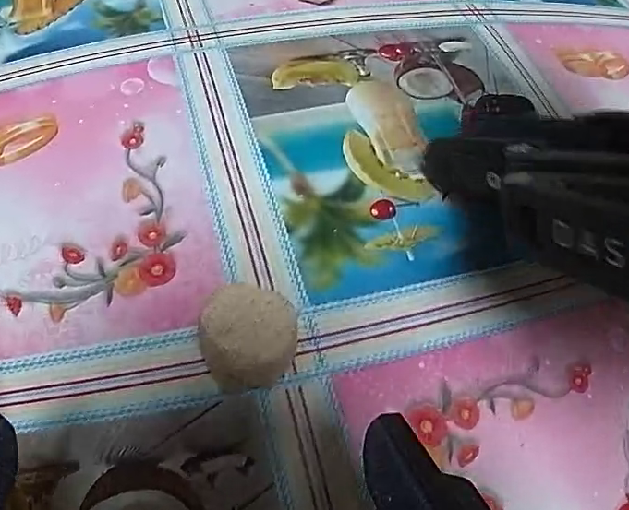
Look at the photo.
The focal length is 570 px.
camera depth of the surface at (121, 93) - 9 inches
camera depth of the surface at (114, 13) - 10 inches
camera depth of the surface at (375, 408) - 6 inches
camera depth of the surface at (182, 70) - 9 inches
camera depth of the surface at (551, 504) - 6 inches
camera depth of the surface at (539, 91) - 10 inches
